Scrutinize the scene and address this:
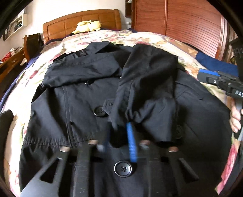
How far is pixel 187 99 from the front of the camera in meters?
0.161

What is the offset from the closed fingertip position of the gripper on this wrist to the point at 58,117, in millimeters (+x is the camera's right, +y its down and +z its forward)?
(-103, -9, 4)

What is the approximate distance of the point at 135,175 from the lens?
83mm

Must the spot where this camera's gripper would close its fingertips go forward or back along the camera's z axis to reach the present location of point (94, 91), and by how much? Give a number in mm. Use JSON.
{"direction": "forward", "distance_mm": 60}

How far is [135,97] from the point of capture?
0.130m

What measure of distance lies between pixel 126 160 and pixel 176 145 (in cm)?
7.5

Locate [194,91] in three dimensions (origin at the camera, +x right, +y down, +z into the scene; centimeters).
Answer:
(17.8, -2.4, 17.0)

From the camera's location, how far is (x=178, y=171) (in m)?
0.039

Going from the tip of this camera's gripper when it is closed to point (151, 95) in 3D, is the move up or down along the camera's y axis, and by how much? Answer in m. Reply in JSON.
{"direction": "up", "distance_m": 0.047}

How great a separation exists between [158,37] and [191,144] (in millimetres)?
810

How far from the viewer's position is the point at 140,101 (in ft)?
0.437

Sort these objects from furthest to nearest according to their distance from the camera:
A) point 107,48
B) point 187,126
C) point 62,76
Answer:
point 107,48
point 62,76
point 187,126

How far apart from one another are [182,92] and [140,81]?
0.113 meters

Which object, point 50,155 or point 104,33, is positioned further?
point 104,33

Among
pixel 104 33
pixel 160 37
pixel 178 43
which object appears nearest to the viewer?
pixel 178 43

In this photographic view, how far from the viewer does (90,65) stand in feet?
0.770

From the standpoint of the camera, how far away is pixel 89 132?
0.407ft

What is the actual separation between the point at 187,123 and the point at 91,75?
0.233 metres

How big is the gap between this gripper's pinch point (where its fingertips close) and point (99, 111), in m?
0.044

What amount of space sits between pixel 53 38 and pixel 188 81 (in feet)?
5.421

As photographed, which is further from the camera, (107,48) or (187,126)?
(107,48)

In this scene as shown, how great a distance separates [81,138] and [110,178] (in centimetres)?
6.7

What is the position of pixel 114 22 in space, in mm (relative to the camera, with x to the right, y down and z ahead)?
(-81, -1420, 1236)

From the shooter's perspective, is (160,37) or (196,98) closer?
(196,98)

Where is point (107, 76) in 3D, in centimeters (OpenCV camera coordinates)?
(-2.8, -6.5, 22.9)

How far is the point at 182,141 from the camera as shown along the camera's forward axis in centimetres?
10.6

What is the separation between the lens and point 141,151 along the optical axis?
0.067 metres
